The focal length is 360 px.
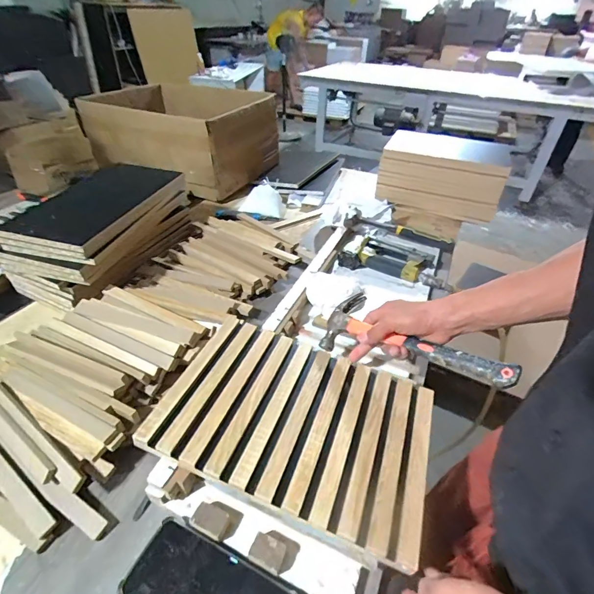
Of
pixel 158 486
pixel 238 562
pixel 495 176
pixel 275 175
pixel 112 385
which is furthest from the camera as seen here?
pixel 275 175

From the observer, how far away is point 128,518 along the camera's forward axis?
1.396 feet

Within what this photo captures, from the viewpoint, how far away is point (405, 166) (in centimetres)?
105.0

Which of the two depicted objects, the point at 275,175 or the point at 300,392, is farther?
the point at 275,175

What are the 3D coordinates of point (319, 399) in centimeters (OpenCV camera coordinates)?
(3.1, 14.2, 49.8)

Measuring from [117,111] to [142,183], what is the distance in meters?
0.355

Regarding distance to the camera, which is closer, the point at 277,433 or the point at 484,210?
the point at 277,433

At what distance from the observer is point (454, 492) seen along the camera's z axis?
0.554 metres

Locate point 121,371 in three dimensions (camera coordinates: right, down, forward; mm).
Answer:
(-250, 106, 510)

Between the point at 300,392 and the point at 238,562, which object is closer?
the point at 238,562

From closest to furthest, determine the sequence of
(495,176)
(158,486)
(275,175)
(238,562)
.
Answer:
1. (238,562)
2. (158,486)
3. (495,176)
4. (275,175)

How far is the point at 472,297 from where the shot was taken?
440 mm

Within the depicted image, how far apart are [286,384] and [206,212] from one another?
723 mm

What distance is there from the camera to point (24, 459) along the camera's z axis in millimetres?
441

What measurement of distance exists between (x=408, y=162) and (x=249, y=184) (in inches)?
20.74

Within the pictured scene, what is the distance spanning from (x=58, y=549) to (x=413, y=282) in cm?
71.1

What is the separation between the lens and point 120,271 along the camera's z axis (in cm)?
75.9

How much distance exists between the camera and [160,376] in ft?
1.751

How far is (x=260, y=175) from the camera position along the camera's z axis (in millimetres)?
1262

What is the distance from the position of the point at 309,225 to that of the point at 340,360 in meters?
0.551

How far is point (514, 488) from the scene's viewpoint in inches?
12.52

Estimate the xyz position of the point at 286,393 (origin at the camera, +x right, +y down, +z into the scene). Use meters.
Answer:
(-0.014, 0.133, 0.498)

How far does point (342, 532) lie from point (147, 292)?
1.759 ft
